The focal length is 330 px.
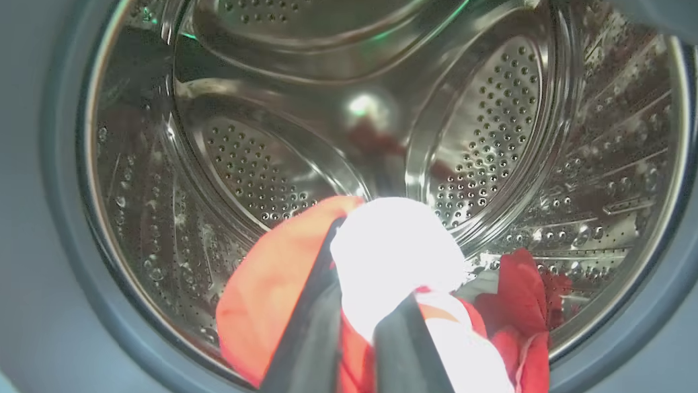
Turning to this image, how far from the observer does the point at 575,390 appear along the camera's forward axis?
0.176m

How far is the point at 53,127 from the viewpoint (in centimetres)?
15.4

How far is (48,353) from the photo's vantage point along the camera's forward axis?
14.2cm

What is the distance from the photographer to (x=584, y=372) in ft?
0.574

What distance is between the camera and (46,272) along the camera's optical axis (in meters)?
0.150

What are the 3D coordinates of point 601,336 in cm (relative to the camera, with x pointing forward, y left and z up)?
(17.5, -14.1, -7.8)

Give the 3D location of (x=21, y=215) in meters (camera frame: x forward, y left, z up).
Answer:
(0.137, 0.140, -0.008)

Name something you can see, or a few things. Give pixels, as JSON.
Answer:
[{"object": "clothes", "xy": [261, 293]}, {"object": "steel drum", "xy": [356, 5]}]

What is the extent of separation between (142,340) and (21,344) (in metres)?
0.077

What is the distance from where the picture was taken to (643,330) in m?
0.156

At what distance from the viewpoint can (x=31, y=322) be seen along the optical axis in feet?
0.448

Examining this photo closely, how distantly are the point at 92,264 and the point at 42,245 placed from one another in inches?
1.53

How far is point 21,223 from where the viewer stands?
137mm
